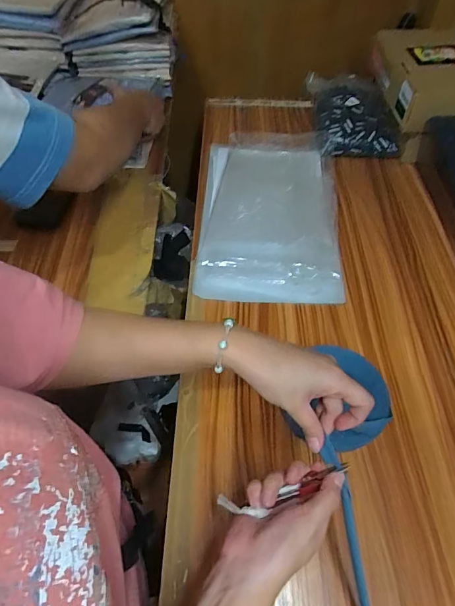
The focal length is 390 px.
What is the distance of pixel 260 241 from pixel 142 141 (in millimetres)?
372

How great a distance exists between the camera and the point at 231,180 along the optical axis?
75.3 centimetres

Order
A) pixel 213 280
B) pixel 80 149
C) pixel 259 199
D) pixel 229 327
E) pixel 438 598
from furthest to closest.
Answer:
pixel 259 199 → pixel 213 280 → pixel 80 149 → pixel 438 598 → pixel 229 327

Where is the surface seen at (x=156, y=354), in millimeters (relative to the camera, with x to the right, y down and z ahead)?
(-63, 45, 348)

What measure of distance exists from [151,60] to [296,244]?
59.8 centimetres

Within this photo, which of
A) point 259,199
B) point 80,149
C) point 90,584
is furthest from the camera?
point 259,199

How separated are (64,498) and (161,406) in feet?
3.273

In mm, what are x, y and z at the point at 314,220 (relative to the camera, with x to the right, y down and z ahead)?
(149, -140, 670)

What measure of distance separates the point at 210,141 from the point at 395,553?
0.819 m

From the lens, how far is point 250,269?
0.618m

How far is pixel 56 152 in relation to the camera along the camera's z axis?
0.450 metres

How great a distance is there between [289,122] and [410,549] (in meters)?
0.873

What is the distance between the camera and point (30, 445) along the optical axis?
0.205m

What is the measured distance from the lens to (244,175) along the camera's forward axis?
0.762m

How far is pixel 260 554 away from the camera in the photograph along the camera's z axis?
299 millimetres

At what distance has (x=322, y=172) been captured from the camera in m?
0.757

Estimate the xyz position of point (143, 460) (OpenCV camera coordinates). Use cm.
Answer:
(-27.6, 51.9, 129.5)

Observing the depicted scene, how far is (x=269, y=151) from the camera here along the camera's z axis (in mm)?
801

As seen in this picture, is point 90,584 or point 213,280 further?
point 213,280

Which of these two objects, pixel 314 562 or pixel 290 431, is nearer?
pixel 314 562

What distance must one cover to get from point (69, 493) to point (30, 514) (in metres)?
0.026

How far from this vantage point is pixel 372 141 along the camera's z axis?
0.791m
